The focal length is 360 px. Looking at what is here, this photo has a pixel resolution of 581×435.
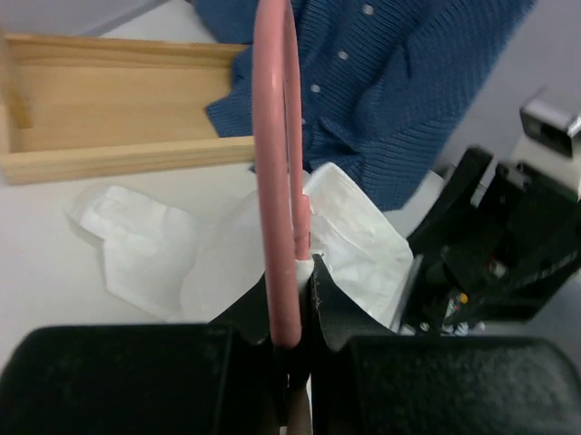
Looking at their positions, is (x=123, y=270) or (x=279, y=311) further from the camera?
(x=123, y=270)

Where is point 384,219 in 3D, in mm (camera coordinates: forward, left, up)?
(269, -68, -1)

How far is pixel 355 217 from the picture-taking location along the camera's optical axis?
0.256 metres

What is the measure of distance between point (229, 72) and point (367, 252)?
0.568 meters

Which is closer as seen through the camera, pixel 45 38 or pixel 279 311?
pixel 279 311

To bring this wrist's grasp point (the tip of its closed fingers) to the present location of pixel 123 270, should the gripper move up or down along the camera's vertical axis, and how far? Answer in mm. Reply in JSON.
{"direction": "down", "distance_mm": 51}

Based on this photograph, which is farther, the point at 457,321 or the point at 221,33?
the point at 221,33

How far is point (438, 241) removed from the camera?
1.059 feet

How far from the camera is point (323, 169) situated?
0.232m

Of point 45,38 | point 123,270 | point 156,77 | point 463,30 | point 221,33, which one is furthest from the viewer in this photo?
point 221,33

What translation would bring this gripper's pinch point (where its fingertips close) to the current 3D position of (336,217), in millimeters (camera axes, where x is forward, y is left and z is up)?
(98, -28, 20)

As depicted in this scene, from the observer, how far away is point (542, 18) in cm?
54.6

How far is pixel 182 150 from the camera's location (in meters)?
0.531

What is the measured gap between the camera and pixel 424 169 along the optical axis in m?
0.511

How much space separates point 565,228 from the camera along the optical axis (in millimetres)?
239

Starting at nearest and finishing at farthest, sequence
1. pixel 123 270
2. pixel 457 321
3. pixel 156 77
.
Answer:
1. pixel 457 321
2. pixel 123 270
3. pixel 156 77

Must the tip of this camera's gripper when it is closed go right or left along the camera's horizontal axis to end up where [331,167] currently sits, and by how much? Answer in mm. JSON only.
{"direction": "right", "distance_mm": 23}

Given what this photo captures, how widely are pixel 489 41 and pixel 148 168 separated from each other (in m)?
0.480

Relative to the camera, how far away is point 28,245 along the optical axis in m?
0.446

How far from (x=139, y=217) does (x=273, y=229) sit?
1.601ft

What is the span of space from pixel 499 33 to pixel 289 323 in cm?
43.8

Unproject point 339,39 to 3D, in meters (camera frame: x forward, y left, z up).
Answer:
(0.608, -0.076, 0.309)

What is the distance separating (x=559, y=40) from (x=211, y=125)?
58.3 cm

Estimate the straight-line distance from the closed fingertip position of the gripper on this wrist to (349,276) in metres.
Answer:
0.118

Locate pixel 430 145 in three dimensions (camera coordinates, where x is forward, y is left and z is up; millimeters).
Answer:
(480, -184, 99)

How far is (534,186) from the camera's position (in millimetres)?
266

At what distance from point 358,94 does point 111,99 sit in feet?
1.383
